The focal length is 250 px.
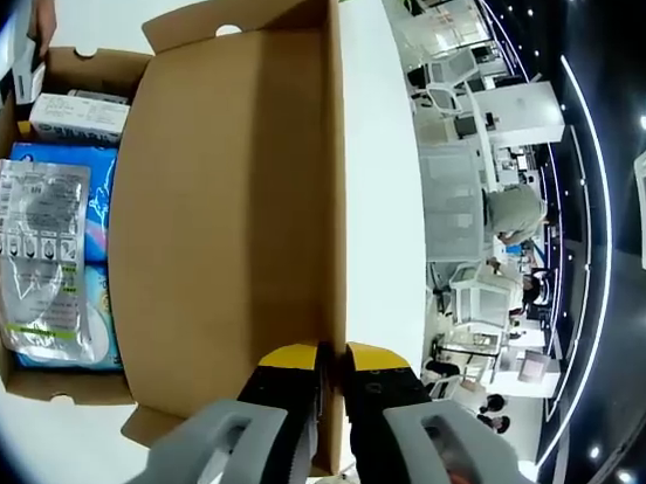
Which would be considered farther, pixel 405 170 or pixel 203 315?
pixel 405 170

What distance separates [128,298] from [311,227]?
0.141m

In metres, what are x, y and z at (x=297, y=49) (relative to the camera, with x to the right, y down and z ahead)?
(-0.018, -0.136, 0.137)

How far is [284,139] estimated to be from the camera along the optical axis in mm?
136

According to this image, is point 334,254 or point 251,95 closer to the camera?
point 334,254

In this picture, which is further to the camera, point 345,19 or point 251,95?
point 345,19

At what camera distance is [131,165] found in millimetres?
133

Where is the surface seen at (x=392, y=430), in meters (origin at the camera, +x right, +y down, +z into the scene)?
(0.019, 0.051, 0.050)

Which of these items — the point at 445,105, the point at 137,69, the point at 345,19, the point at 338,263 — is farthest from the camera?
the point at 445,105

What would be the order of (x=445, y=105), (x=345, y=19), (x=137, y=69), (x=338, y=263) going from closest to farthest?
(x=338, y=263) → (x=137, y=69) → (x=345, y=19) → (x=445, y=105)

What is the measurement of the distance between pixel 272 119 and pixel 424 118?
3030 millimetres

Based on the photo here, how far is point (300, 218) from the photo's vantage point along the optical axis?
136mm

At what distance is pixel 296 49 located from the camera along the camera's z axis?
137 mm

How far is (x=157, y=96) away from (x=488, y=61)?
6.234 meters

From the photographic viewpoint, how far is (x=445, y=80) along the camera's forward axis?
1.668m

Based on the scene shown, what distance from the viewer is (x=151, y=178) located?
134 millimetres

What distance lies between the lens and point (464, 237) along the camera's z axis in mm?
819

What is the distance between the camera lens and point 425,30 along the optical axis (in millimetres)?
2952

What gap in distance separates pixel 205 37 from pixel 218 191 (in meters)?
0.141

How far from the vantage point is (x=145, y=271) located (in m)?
0.134

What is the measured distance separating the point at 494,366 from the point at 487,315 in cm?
135.4

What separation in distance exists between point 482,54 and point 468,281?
16.386ft

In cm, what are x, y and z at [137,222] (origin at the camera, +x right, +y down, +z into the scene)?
(-12.5, -1.2, 13.3)
